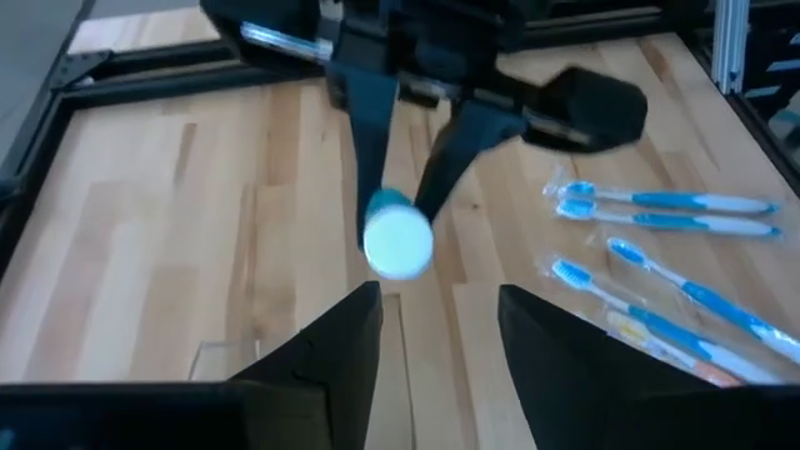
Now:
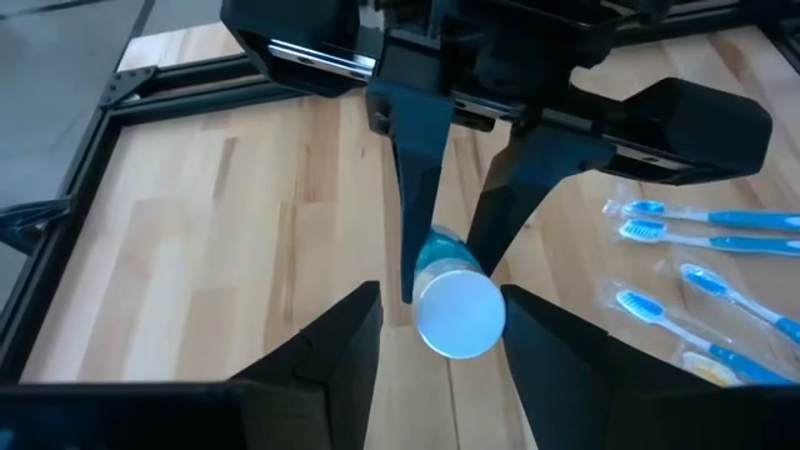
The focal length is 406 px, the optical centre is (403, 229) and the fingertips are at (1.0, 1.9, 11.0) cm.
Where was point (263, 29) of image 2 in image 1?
[237, 16]
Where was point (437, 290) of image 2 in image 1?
[381, 226]
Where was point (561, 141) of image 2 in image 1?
[489, 116]
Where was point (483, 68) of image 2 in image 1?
[422, 53]
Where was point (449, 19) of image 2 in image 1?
[394, 12]
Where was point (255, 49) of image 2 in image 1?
[229, 33]
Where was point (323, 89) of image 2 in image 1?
[287, 71]
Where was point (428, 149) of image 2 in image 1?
[377, 119]
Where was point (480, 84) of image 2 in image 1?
[420, 66]
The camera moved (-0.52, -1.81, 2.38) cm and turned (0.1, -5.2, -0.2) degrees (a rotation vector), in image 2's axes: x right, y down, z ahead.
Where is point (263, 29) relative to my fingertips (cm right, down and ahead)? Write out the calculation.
Same point in image 1: (237, 16)
Lens distortion: too large to triangulate
Estimated depth ~ 12.7 cm
Right of the camera = (x - centre x) * depth / focal length = (263 - 403) * 12.7 / 406 = -4.4 cm
Down from the camera = (y - centre y) * depth / focal length = (29 - 229) * 12.7 / 406 = -6.3 cm
Offset = (right, down, depth) - fingertips = (-4.4, -6.3, 12.7) - (1.0, 1.9, 11.0) = (-5.4, -8.2, 1.7) cm
Would the fingertips close on that exact spot? no
